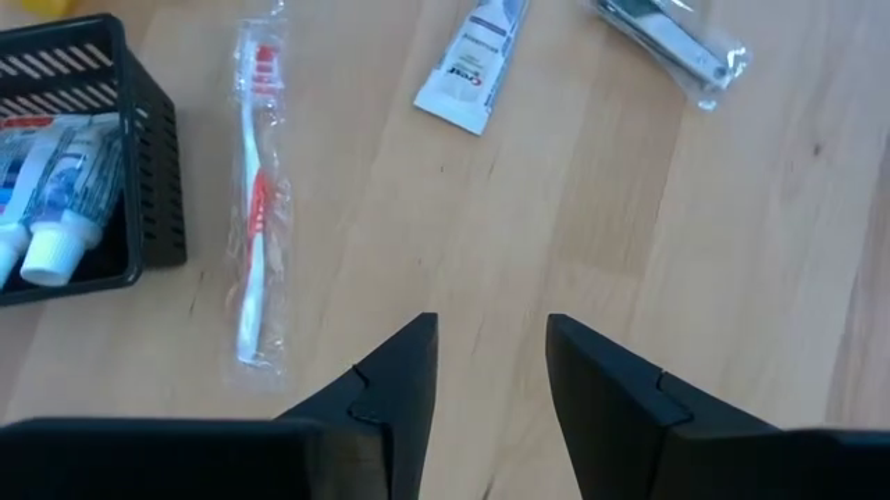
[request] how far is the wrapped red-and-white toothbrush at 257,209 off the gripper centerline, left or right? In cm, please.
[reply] Estimate: 10.5 centimeters left.
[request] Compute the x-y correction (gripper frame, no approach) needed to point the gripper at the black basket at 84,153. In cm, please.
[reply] Move the gripper 17.4 centimeters left and 3.0 centimeters up.
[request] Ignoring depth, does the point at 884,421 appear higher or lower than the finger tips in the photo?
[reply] In the photo, the point at 884,421 appears lower than the finger tips.
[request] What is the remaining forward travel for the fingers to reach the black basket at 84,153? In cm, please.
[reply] 10.6 centimeters in the pointing direction.
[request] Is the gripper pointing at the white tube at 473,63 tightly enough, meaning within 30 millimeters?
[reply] no
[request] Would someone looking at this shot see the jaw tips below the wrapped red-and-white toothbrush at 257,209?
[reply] Yes.
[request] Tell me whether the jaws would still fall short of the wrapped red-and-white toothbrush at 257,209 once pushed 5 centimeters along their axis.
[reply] yes
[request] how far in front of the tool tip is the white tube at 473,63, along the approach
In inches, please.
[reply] 5.5 inches from the fingertips.
